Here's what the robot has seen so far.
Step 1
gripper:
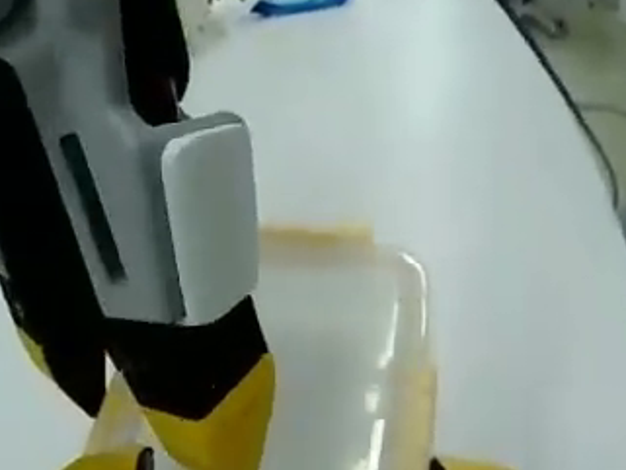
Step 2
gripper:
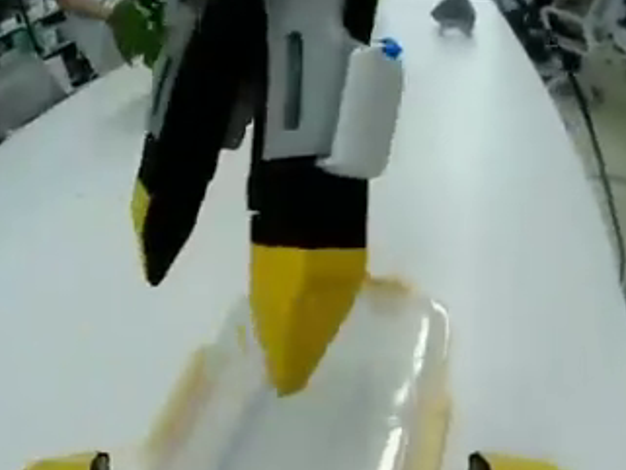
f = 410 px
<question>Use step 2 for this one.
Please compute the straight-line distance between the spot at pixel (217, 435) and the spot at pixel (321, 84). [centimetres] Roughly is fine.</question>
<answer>21</answer>
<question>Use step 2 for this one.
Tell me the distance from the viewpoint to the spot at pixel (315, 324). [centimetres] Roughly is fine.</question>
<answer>10</answer>
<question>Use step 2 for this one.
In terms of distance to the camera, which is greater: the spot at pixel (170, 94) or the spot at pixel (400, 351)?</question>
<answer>spot at pixel (400, 351)</answer>
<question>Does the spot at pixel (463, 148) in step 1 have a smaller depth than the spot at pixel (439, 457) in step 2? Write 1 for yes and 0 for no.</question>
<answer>0</answer>
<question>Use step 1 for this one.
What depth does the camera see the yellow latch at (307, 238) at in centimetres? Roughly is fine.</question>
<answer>27</answer>
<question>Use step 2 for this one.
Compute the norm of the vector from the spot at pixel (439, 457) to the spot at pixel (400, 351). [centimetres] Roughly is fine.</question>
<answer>8</answer>
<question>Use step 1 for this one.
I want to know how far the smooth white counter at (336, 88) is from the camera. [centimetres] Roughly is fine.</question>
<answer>42</answer>
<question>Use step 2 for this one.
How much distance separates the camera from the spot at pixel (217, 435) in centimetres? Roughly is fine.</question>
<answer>22</answer>
